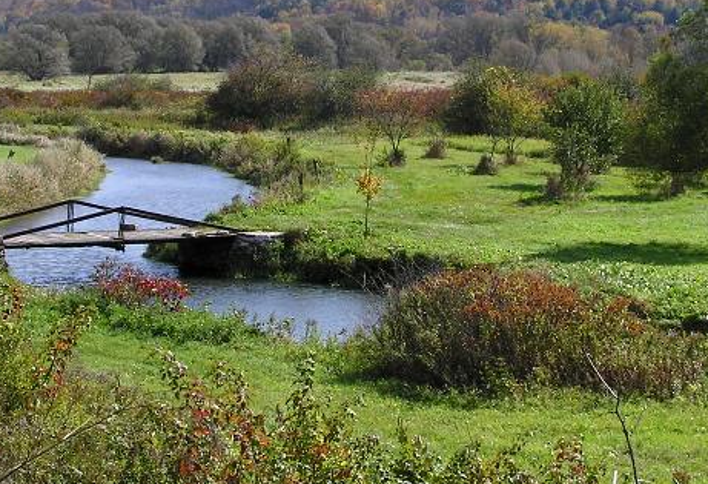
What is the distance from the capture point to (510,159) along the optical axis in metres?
44.2

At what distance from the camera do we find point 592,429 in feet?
39.3

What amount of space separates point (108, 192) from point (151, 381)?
2849 cm

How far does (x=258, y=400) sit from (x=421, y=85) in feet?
221

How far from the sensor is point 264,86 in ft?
202

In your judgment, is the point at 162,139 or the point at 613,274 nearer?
the point at 613,274

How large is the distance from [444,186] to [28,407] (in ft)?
95.1

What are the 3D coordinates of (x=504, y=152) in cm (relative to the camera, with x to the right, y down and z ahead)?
(710, -421, 4699)

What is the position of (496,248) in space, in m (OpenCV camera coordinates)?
(3.51, 0.14, 24.61)

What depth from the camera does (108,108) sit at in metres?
68.4

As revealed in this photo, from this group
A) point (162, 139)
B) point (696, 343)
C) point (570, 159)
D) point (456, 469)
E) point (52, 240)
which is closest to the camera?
point (456, 469)

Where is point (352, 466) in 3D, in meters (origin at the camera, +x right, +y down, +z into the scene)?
(-0.01, 1.60, 7.26)

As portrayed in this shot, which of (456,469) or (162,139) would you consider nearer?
(456,469)

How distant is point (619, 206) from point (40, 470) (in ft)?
95.4

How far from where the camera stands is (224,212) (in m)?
31.7

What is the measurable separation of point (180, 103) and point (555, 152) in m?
36.9

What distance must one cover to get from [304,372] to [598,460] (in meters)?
3.78

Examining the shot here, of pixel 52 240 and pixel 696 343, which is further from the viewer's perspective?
pixel 52 240

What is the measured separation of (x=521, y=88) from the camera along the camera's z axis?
52.1m

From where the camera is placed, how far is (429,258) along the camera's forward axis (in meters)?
23.6

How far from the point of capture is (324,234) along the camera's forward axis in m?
26.7

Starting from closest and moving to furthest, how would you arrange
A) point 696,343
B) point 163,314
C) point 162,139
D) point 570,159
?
1. point 696,343
2. point 163,314
3. point 570,159
4. point 162,139

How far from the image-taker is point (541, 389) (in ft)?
45.8
